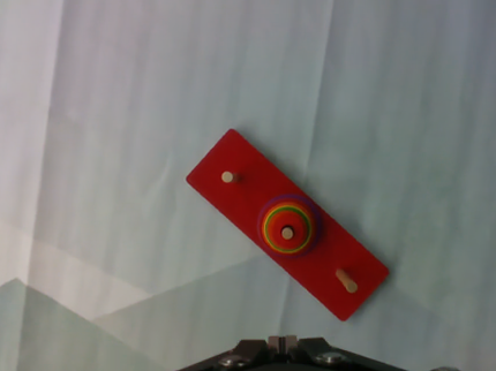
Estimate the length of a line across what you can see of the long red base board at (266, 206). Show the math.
Physical span ≈ 17.8 cm
Opposite edges: (207, 153), (367, 296)
Span in the image = sqrt((367 - 207)^2 + (296 - 153)^2) = 215 px
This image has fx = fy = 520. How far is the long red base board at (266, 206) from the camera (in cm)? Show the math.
Distance from the camera = focal length * physical span / span in the image = 520 * 17.8 / 215 = 43.1 cm
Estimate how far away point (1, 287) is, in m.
0.438
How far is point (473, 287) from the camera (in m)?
0.444
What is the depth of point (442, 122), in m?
0.435
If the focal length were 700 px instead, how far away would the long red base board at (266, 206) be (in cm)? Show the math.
Distance from the camera = focal length * physical span / span in the image = 700 * 17.8 / 215 = 58.0 cm
